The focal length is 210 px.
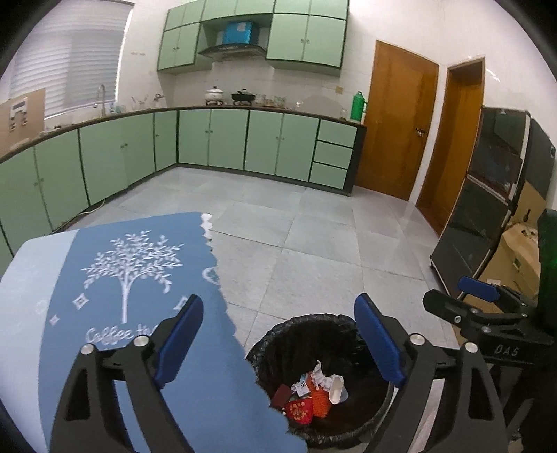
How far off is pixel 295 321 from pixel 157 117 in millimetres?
2354

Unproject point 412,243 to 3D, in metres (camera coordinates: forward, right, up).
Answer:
(1.520, 1.101, -0.052)

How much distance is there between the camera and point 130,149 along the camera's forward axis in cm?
155.1

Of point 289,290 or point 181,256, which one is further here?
point 289,290

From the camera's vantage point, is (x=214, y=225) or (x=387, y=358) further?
(x=214, y=225)

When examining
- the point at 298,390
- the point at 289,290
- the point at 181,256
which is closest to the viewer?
the point at 181,256

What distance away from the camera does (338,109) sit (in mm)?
2148

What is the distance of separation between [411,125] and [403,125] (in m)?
0.116

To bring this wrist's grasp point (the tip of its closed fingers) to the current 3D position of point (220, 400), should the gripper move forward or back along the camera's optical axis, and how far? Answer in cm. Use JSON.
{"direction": "forward", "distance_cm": 3.6}

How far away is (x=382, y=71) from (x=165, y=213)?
2.770m

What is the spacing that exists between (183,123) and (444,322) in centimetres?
302.1

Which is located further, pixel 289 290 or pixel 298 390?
pixel 289 290

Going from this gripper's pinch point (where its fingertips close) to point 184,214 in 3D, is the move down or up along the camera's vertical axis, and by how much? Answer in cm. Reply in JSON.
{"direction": "up", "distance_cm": 8.9}

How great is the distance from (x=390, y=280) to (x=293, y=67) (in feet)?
7.714

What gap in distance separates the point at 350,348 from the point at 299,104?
2.533m

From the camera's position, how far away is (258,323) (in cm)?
81.9

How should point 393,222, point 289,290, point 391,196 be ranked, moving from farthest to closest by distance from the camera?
1. point 391,196
2. point 393,222
3. point 289,290

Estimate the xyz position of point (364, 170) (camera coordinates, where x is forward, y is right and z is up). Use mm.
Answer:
(2451, 1084, 838)

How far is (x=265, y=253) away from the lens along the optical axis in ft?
3.962

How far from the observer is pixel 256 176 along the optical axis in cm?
227.7

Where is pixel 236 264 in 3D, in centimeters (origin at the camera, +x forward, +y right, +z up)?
(109.8, -22.2, -14.2)

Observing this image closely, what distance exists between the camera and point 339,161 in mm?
1979

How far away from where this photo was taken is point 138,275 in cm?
29.1

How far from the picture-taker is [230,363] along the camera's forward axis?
205 millimetres

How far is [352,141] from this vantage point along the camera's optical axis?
1847 millimetres

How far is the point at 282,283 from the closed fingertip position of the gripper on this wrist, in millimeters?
922

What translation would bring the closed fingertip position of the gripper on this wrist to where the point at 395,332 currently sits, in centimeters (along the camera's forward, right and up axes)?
(-5.6, 5.0, -0.6)
